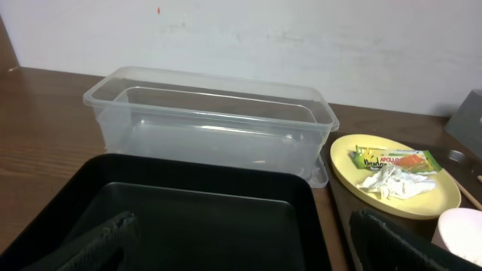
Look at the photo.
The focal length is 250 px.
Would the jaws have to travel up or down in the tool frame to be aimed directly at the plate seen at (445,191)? down
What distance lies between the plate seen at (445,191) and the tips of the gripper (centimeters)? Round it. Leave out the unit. 40
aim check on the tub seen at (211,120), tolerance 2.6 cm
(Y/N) N.
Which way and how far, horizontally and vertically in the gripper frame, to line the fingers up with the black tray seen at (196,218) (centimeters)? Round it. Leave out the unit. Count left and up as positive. (5, -14)
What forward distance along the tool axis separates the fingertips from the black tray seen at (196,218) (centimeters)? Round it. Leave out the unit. 14
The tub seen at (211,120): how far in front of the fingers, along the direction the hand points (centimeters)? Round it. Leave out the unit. 20
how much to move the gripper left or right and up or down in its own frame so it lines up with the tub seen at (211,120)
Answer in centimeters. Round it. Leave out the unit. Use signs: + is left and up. (4, -4)
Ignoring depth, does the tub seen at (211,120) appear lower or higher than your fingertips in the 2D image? Higher.
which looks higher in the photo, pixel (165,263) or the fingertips The fingertips.
